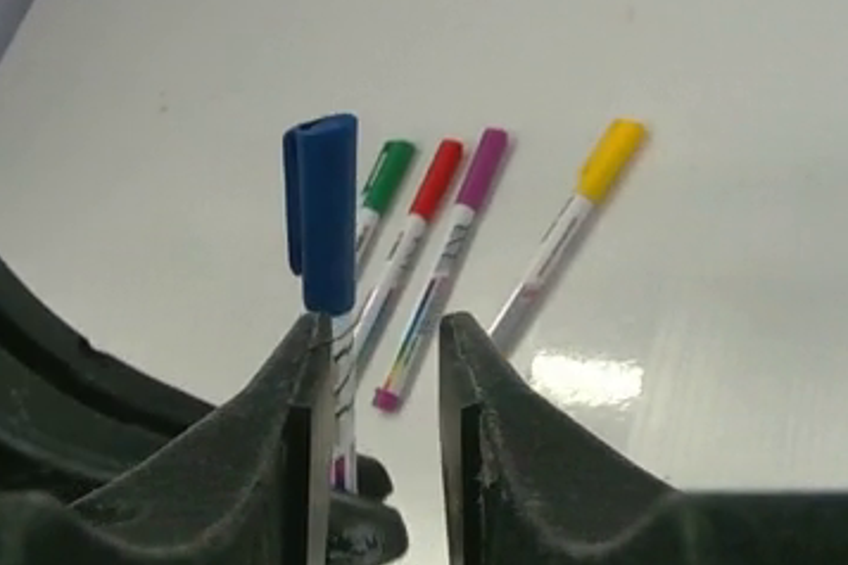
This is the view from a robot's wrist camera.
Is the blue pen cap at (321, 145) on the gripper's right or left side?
Left, judging by the image.
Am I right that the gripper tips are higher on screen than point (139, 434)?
Yes.
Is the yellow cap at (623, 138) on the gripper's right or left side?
Right, judging by the image.
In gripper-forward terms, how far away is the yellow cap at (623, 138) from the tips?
About 8.0 in, forward only.
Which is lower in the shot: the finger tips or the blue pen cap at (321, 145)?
The finger tips are lower in the shot.
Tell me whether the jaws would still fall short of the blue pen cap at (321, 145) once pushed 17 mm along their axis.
yes
